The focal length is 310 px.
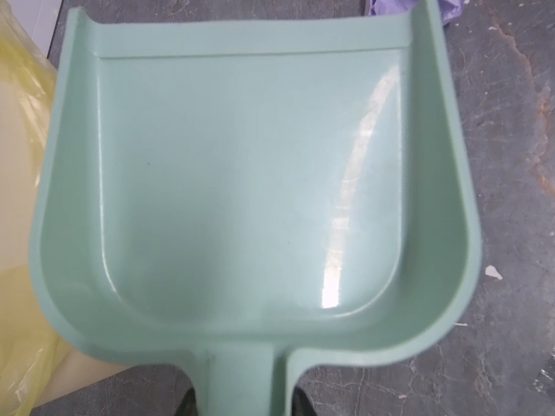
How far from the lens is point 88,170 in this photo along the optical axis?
0.115 m

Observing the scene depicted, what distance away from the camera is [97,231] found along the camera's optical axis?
0.375 ft

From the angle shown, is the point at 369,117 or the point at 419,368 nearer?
the point at 369,117

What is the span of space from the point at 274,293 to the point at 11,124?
12.8cm

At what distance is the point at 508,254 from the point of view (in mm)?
224

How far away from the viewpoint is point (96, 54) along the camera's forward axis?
125 millimetres

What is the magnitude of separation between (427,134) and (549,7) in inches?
8.62

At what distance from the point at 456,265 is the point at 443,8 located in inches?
9.71

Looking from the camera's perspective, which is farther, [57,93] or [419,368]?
[419,368]

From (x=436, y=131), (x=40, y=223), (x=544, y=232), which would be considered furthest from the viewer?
(x=544, y=232)

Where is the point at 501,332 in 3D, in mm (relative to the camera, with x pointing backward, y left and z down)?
(-215, -147, 78)

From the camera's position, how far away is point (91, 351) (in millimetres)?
79

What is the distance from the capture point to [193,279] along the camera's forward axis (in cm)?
11.5

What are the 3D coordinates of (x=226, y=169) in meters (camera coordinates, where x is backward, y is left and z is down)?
(-0.123, 0.021, -0.014)

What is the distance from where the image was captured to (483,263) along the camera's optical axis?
22.7 cm

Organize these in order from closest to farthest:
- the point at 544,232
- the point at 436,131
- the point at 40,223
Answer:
the point at 40,223, the point at 436,131, the point at 544,232

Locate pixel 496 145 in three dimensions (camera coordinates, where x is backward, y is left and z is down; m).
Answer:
(-0.240, -0.155, -0.041)

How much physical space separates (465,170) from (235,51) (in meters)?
0.095

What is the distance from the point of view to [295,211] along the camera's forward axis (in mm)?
120

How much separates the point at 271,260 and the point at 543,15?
10.82 inches

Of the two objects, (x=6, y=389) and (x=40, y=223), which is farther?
(x=6, y=389)

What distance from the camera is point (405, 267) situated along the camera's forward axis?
0.116 metres
